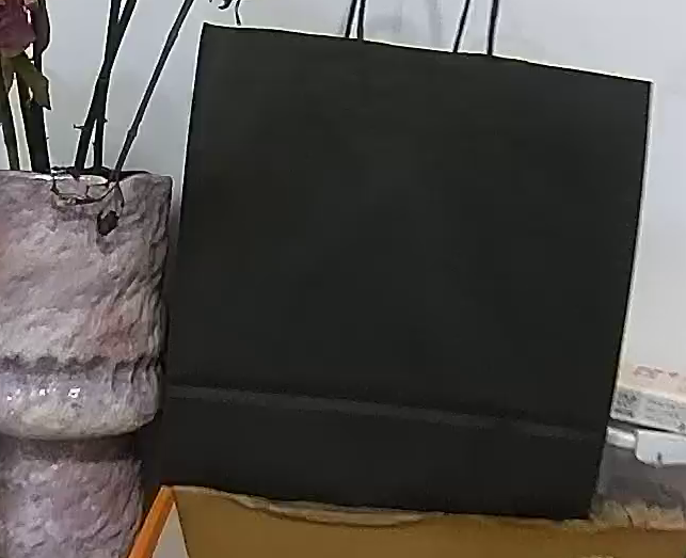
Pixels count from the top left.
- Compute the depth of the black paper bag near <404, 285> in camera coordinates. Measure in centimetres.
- I'd estimate 42.5 centimetres.
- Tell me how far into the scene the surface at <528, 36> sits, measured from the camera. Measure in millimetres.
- About 523 millimetres from the camera.
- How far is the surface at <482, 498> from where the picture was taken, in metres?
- About 0.434 metres from the camera.
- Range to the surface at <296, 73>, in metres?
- About 0.415 metres from the camera.
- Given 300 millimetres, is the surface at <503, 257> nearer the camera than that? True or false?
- false
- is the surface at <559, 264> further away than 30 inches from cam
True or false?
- false
